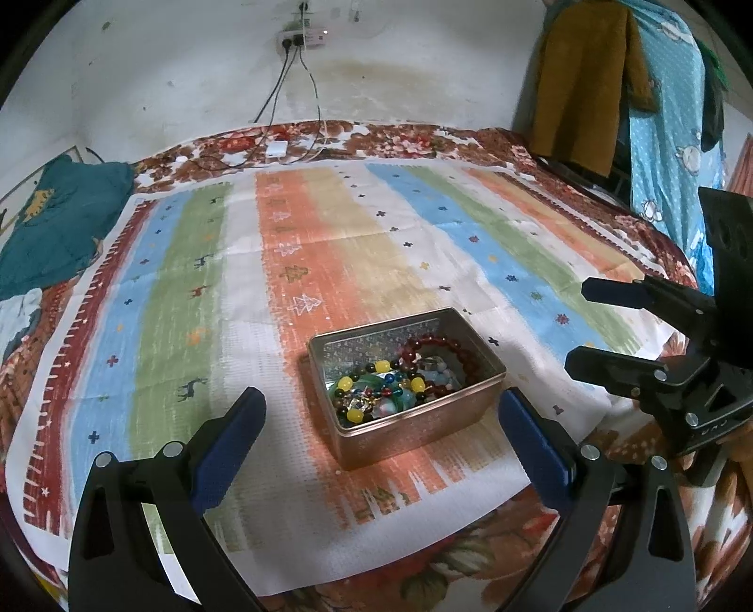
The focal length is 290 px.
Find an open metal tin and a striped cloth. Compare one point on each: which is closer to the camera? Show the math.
Open metal tin: at (414, 426), depth: about 19.8 cm
Striped cloth: at (330, 245), depth: about 45.5 cm
Depths: 19.8 < 45.5
Closer to the camera: open metal tin
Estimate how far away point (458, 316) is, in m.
0.269
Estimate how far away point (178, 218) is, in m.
0.498
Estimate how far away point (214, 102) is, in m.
0.734
